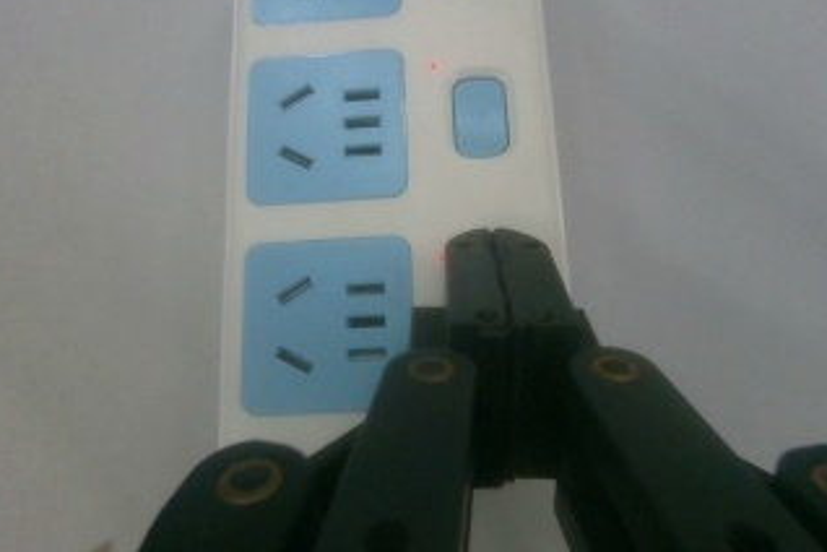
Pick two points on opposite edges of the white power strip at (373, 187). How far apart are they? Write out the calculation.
Physical size ≈ 6.9 cm
Edges: (229, 184), (556, 193)
Size in the image = √((556 - 229)² + (193 - 184)²) = 327 px
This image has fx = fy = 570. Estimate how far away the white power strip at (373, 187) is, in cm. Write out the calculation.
Distance = focal length × physical size / size in the image = 570 × 6.9 / 327 = 12.0 cm
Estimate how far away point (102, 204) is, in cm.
15.1
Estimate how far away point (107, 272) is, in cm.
14.8
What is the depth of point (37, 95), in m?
0.159
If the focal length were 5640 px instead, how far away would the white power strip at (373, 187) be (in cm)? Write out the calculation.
Distance = focal length × physical size / size in the image = 5640 × 6.9 / 327 = 119.0 cm
